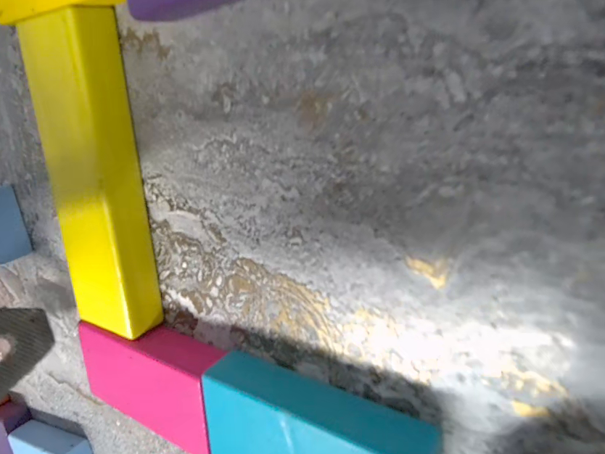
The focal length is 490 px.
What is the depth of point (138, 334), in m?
0.15
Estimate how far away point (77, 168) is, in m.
0.14
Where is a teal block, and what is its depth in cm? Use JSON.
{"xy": [315, 446], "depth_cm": 11.2}
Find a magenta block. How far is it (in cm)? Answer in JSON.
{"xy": [146, 373], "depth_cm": 15.0}
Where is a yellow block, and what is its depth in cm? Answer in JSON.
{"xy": [73, 62], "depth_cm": 13.0}
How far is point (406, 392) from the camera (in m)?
0.11
